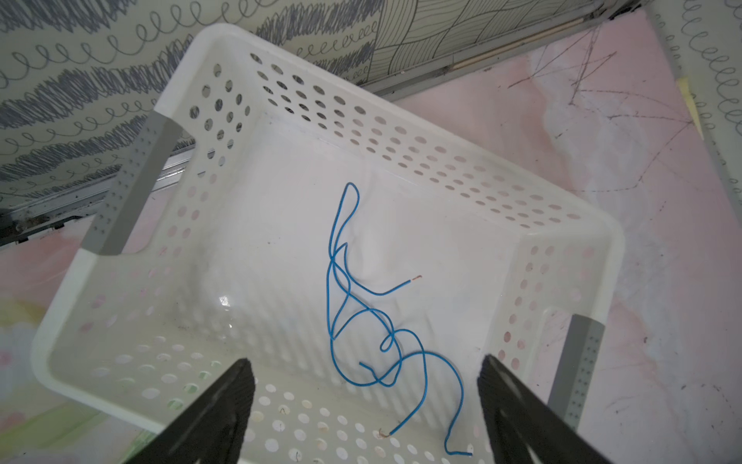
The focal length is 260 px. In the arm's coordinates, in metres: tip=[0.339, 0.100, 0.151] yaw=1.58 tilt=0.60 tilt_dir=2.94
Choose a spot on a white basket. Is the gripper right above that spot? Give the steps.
White basket: at (401, 141)
Going straight down, the gripper lands at: (345, 306)
Offset right in the image ≈ 0.036 m
Offset up in the image ≈ 0.117 m
Image right, in the arm's axes = (cos(yaw), sin(yaw)) = (cos(1.58), sin(1.58)) = (-0.009, 1.000)
Image up, in the arm's axes = (-sin(yaw), cos(yaw)) = (-1.000, -0.009)
Move = offset right × image right + offset up × image up = 0.036 × (-0.009, 1.000) + 0.117 × (-1.000, -0.009) = (-0.117, 0.035) m
New position = tip + move = (0.339, 0.100) + (-0.117, 0.035) = (0.222, 0.135) m
Length of the move = √((-0.117)² + 0.035²) = 0.122 m
Lined up (within 0.02 m)? 0.122 ≥ 0.02, so no
